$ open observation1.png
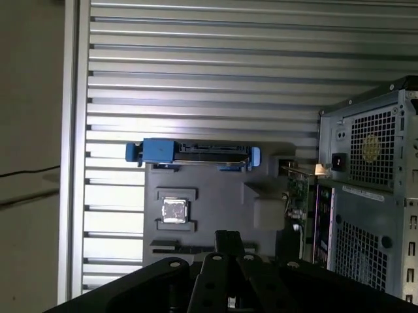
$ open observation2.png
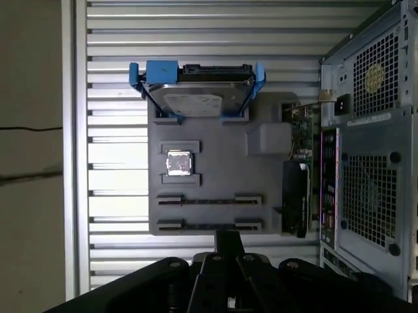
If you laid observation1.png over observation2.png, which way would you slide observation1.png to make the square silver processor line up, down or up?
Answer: up
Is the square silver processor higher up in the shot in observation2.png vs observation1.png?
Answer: yes
